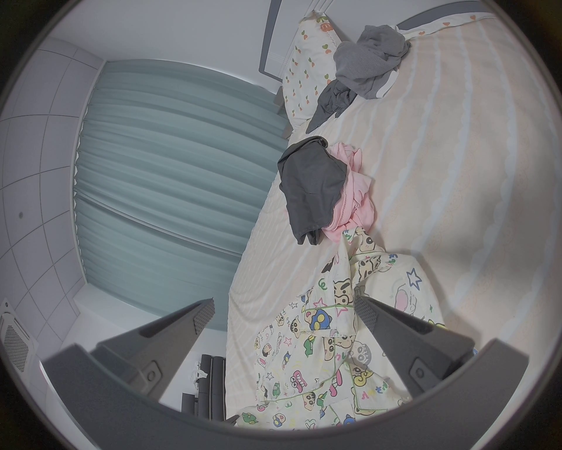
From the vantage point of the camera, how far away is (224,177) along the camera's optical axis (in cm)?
136.8

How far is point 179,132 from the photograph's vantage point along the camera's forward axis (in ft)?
3.67

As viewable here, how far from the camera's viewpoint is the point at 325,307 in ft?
0.79

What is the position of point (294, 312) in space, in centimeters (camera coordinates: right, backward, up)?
(3.6, -35.3, -22.2)

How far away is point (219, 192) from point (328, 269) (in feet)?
4.55

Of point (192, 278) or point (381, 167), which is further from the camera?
point (192, 278)

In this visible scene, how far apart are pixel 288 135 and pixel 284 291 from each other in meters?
1.35

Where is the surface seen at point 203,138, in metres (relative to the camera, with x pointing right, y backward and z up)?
(-0.717, -1.194, 0.806)

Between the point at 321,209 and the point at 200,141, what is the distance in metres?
1.44

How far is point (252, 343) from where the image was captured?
20.94 inches

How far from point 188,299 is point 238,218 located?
1.40 meters

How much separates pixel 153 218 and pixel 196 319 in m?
1.83

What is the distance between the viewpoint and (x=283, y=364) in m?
0.30

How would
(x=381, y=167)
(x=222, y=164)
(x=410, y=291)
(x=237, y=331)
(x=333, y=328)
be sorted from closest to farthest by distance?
(x=410, y=291) < (x=333, y=328) < (x=381, y=167) < (x=237, y=331) < (x=222, y=164)

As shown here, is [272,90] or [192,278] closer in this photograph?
[272,90]

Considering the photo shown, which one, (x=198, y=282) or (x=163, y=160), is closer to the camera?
(x=163, y=160)

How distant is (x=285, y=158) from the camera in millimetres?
404

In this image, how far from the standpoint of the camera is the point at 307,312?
0.816 feet

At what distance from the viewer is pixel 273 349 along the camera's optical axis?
375mm

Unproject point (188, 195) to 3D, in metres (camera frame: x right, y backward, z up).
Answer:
(-0.913, -1.349, 0.297)

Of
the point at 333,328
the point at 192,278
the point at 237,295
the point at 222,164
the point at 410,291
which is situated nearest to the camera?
the point at 410,291

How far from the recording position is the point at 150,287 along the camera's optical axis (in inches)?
63.40

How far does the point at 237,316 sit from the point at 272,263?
551mm
